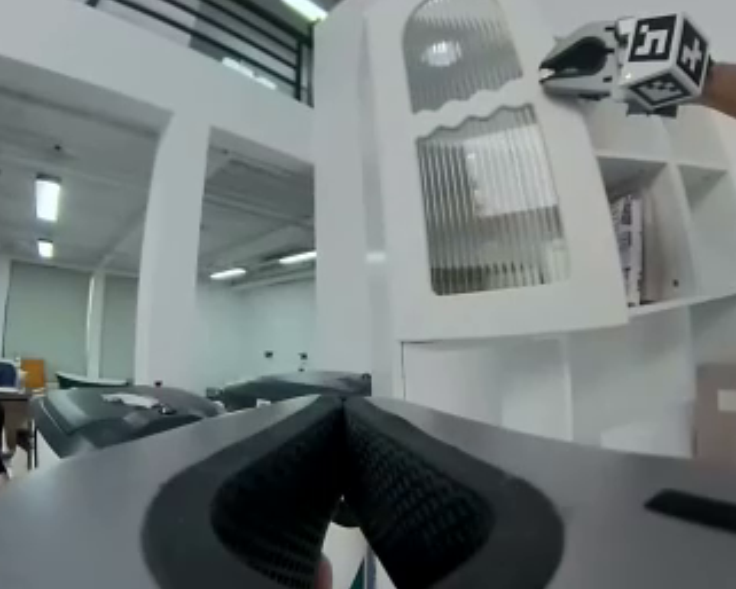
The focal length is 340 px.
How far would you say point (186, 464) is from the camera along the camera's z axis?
71 millimetres

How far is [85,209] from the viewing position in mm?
2937

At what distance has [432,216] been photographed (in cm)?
51.4

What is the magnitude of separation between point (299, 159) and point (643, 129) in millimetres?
1926

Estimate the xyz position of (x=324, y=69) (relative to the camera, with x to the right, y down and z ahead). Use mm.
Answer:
(-310, -1666, 2222)

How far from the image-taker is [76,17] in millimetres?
992

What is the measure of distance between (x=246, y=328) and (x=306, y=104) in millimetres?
4980

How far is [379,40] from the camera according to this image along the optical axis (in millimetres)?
548

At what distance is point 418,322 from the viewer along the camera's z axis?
50.6cm

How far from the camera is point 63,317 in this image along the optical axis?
481.3 centimetres

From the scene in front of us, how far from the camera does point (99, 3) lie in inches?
47.08

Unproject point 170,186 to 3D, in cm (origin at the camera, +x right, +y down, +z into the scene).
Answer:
(-95.4, -49.5, 146.2)

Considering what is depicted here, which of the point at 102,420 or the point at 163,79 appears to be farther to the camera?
the point at 163,79

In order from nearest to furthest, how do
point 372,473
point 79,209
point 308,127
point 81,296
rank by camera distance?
point 372,473
point 308,127
point 79,209
point 81,296

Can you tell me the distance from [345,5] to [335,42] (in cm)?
35.3

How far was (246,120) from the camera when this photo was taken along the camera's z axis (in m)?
1.804

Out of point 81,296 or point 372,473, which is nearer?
point 372,473

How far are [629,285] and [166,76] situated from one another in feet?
6.889

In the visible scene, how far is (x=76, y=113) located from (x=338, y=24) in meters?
2.012

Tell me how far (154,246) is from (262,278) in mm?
4657

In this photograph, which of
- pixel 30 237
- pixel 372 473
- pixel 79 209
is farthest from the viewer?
pixel 30 237

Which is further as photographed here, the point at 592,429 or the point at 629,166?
the point at 592,429

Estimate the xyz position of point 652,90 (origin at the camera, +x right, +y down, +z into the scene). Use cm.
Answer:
(29.6, -19.0, 26.1)
